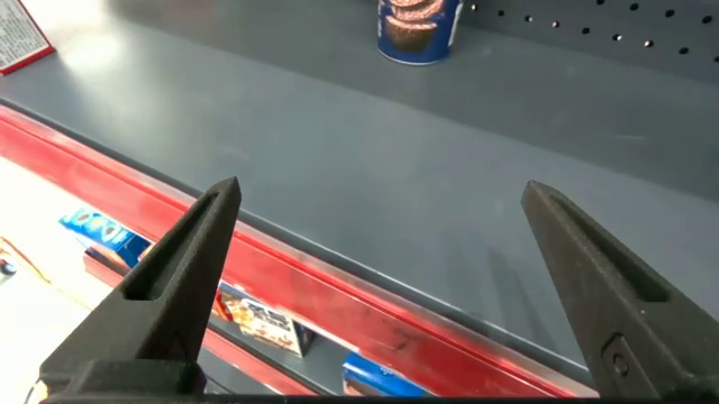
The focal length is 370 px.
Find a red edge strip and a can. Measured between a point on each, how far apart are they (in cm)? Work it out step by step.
Red edge strip: at (443, 357), depth ≈ 18.6 cm
Can: at (418, 21), depth ≈ 29.4 cm
Difference across the image ≈ 22.3 cm
Depth difference = 29.4 - 18.6 = 10.8 cm
Straight-line distance = sqrt(difference across the image^2 + depth difference^2) = sqrt(22.3^2 + 10.8^2) = 24.8 cm
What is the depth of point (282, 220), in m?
0.223
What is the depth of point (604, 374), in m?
0.084
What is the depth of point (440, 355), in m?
0.186
